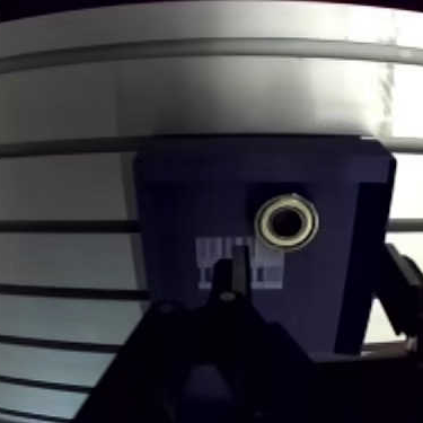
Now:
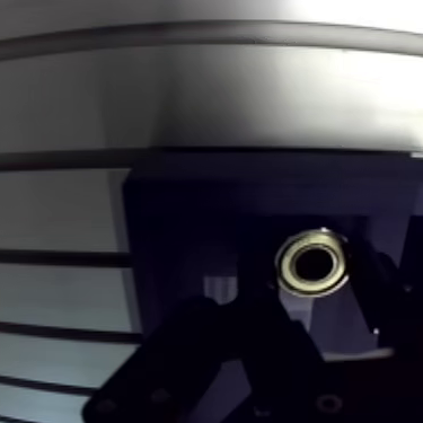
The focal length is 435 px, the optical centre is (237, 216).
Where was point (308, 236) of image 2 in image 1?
[281, 200]
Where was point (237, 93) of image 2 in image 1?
[219, 92]
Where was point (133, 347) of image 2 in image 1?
[140, 306]
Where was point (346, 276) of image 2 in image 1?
[313, 234]
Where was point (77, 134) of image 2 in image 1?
[96, 126]
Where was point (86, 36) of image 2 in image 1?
[103, 50]
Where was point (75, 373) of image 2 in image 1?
[88, 330]
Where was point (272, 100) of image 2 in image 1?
[246, 98]
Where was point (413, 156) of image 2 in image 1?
[361, 138]
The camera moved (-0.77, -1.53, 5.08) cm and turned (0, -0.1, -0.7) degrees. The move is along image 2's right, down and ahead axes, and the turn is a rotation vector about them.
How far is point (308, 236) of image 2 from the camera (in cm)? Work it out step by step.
In image 1: (281, 200)
Lens distortion: small
With the camera's turn undone = (281, 200) rotated by (0, 0.1, 0.7) degrees = (282, 201)
Parallax in y = 201 - 236 = -35 px
Pixels from centre = 201 - 216 = -15 px
Depth = (focal length · move down - pixels from centre · move ahead) / parallax = (435 · (-1.53) - (-15) · 5.08) / (-35) = (-665.55 - (-76.2)) / (-35) = -589.35 / (-35) = 16.8 cm
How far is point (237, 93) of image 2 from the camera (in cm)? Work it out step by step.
In image 1: (219, 92)
Lens distortion: too large to triangulate
Depth ≈ 16.1 cm
